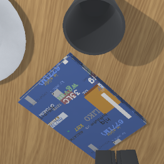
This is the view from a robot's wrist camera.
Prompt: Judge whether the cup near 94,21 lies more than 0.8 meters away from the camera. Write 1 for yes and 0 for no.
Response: 0

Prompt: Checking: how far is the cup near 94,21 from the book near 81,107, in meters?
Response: 0.146 meters

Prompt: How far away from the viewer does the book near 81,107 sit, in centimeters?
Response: 46.1 centimeters

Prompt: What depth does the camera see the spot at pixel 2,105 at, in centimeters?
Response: 48.1 centimeters

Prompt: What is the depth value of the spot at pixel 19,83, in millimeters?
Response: 457 millimeters

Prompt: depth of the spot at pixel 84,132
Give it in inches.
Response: 19.3 inches

